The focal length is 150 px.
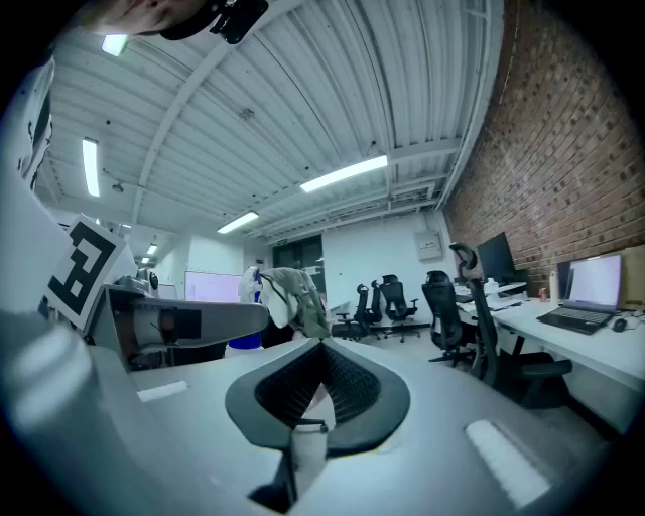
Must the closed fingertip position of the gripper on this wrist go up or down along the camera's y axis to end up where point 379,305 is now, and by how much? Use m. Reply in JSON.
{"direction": "down", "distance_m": 0.847}

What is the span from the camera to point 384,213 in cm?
268.5

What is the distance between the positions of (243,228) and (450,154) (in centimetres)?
399.9

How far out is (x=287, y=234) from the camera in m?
3.438

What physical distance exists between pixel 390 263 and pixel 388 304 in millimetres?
822

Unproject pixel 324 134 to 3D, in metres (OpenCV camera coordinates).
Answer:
(0.003, -1.356, 1.400)

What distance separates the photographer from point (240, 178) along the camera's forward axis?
6.108ft

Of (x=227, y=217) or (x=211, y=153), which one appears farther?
(x=227, y=217)

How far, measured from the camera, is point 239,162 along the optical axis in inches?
62.70

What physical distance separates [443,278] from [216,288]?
7.992ft

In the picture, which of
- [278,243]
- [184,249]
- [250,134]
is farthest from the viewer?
[278,243]

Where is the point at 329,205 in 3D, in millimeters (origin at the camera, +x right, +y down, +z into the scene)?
(96, -963, 2671)

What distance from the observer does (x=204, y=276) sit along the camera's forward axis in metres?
1.513

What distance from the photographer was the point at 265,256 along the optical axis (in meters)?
3.638

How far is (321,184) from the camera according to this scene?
179.4 centimetres

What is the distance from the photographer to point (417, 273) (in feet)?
8.501

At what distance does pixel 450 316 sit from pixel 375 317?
5.220 ft

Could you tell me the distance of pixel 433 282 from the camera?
4.339 feet

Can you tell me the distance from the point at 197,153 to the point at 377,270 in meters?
3.378

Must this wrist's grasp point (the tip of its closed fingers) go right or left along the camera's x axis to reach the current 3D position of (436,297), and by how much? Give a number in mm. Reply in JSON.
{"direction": "right", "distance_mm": 1128}

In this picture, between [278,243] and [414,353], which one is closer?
[414,353]

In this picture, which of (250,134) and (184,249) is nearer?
(250,134)

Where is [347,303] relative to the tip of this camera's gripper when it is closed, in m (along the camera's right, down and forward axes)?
(0.484, 0.879, 2.901)

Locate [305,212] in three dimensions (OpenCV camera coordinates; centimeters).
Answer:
(-34.7, -89.2, 286.7)

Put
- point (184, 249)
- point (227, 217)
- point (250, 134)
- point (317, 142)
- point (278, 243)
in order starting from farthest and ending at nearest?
point (278, 243)
point (227, 217)
point (184, 249)
point (317, 142)
point (250, 134)

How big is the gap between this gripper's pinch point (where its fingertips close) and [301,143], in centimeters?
195.2

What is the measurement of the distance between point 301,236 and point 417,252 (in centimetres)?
255.6
